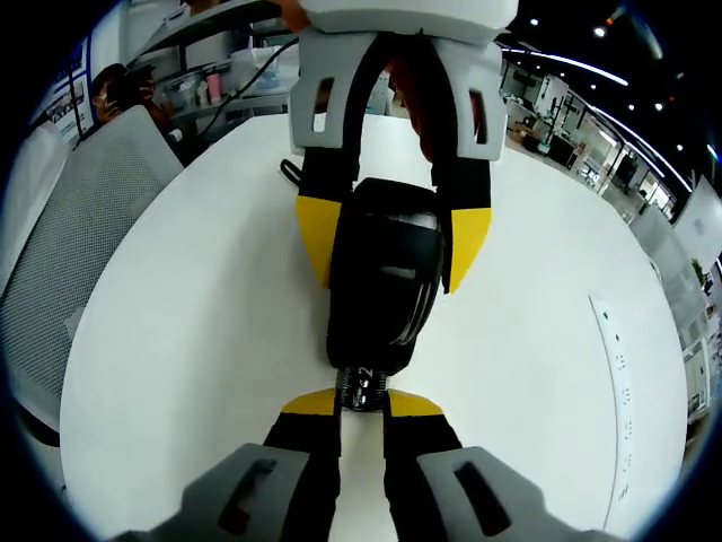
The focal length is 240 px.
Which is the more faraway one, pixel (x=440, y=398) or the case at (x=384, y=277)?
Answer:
pixel (x=440, y=398)
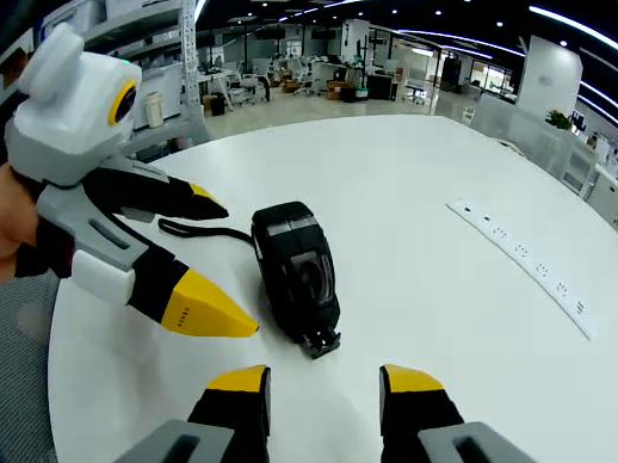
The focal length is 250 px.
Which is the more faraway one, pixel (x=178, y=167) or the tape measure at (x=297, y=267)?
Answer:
pixel (x=178, y=167)
